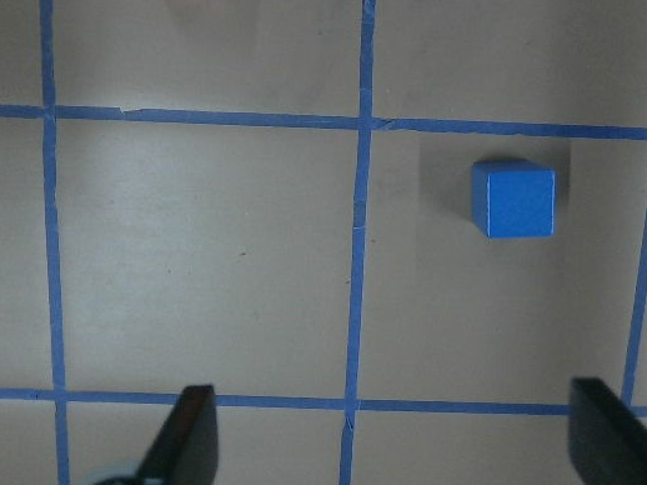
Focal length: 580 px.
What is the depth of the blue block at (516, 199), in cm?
42.2
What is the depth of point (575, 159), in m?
0.460
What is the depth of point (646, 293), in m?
0.479
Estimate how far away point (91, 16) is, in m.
0.436
